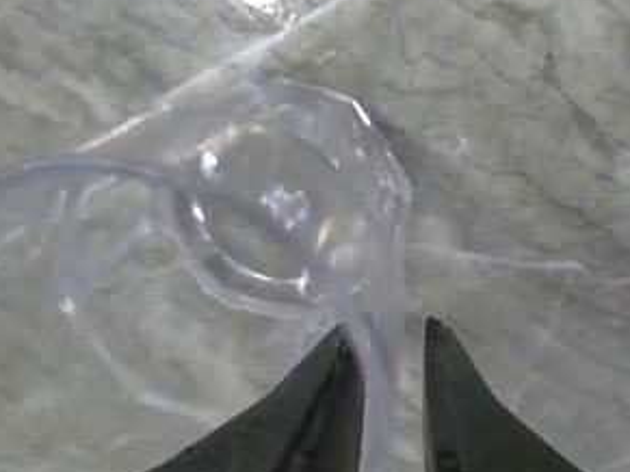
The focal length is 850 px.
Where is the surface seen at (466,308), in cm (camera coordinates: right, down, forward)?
(3.9, 1.9, 21.8)

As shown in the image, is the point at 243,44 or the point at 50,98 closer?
the point at 243,44

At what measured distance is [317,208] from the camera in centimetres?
21.5

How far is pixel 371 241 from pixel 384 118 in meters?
0.03

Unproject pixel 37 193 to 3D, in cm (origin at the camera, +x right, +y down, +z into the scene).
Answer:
(-7.4, -1.1, 24.0)

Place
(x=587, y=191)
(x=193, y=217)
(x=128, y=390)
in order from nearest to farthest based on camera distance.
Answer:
(x=587, y=191) → (x=193, y=217) → (x=128, y=390)

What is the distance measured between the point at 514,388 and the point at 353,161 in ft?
0.24

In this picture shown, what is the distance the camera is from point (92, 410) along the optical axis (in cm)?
26.8

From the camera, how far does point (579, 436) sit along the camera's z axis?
0.22 m

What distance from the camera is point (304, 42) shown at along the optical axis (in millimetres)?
202

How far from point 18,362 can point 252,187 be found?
4.01 inches

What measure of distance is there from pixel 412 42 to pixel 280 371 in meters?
0.10

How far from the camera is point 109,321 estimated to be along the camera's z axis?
0.25 meters

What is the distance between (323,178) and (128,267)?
0.211ft

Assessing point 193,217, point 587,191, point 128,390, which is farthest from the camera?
point 128,390

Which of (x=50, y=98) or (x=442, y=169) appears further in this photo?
(x=50, y=98)

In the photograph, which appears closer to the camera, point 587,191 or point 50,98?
point 587,191

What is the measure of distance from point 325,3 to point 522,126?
2.11 inches

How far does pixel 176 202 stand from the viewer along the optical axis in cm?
22.7

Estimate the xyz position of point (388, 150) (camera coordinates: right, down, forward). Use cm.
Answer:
(1.8, -2.1, 20.7)

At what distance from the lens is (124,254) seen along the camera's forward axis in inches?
9.43

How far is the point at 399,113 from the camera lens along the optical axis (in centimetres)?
20.2

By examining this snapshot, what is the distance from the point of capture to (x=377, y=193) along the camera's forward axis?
0.21 m
